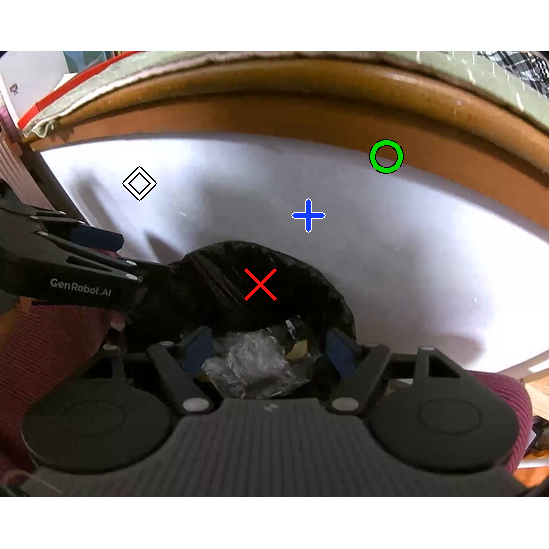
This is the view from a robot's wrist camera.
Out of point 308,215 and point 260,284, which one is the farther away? Point 260,284
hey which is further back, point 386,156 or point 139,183 Point 139,183
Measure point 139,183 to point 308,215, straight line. 29.7 centimetres
